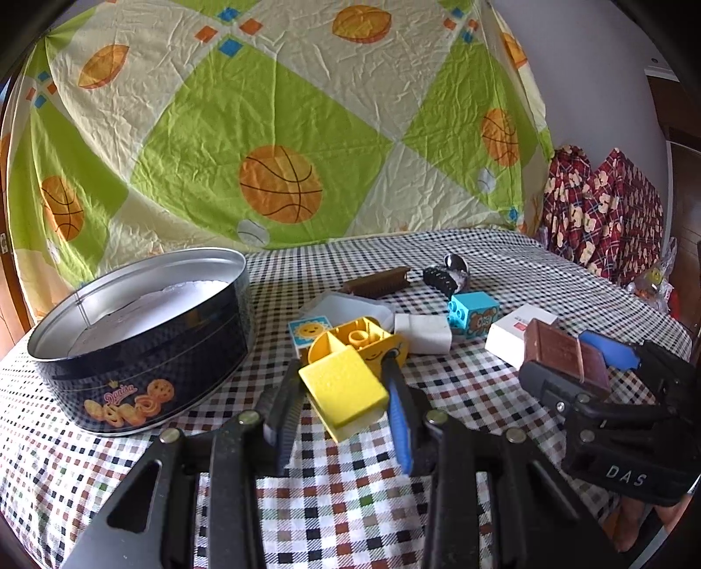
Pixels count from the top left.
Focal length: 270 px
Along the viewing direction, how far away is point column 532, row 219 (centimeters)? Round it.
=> ~65 cm
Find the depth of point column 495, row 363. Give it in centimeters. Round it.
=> ~19 cm
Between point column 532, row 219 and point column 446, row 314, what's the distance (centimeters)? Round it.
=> ~66 cm
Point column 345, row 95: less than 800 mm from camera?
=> yes
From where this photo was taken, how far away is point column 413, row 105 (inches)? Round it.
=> ~17 in
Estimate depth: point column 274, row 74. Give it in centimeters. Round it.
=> ~35 cm
